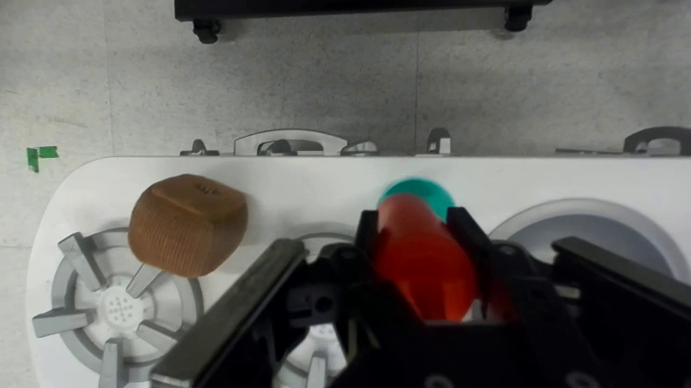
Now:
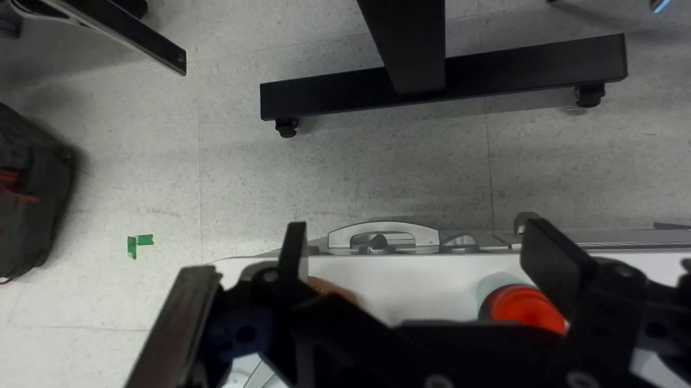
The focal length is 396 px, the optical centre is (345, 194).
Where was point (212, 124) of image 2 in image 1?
[120, 23]
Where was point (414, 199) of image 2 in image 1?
[341, 119]
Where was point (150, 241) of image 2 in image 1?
[54, 154]
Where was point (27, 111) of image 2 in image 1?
out of view
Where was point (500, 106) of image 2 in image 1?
[432, 25]
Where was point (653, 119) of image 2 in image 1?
[571, 50]
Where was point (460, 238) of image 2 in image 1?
[362, 144]
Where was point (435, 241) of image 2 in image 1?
[343, 151]
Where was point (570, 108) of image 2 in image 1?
[499, 31]
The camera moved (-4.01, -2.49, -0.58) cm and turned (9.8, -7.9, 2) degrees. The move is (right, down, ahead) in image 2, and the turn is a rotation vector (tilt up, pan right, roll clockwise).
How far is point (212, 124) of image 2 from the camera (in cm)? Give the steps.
Match in image 1: (120, 23)
Lens distortion: small
With the camera's turn undone = (120, 23) rotated by (-9.8, 7.9, -2) degrees = (193, 113)
Parallax in x = 193 - 212 = -19 px
Pixels from centre = 193 - 345 = -152 px
Depth = (focal length * move right - pixels from centre * move ahead) / parallax = (396 * (-4.01) - (-152) * (-0.58)) / (-19) = (-1587.96 - 88.16) / (-19) = -1676.12 / (-19) = 88.2 cm
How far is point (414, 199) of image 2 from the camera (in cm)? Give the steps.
Match in image 1: (341, 119)
Lens distortion: small
With the camera's turn undone = (341, 119) rotated by (-9.8, 7.9, -2) degrees = (394, 187)
Parallax in x = 394 - 414 = -20 px
Pixels from centre = 394 - 345 = 49 px
Depth = (focal length * move right - pixels from centre * move ahead) / parallax = (396 * (-4.01) - 49 * (-0.58)) / (-20) = (-1587.96 - (-28.42)) / (-20) = -1559.54 / (-20) = 78.0 cm
